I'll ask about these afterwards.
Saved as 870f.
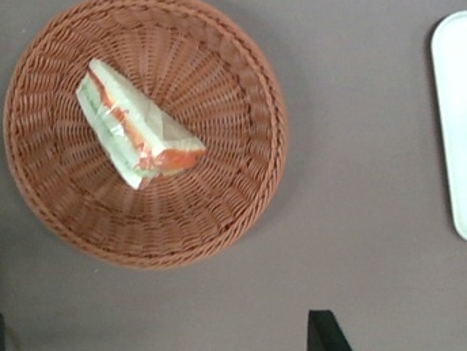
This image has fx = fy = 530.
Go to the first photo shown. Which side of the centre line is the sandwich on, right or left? Left.
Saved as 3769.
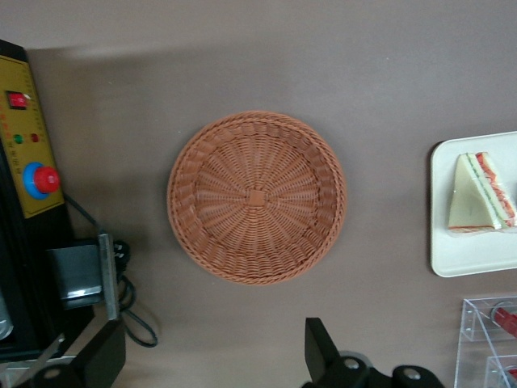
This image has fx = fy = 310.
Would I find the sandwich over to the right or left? Right.
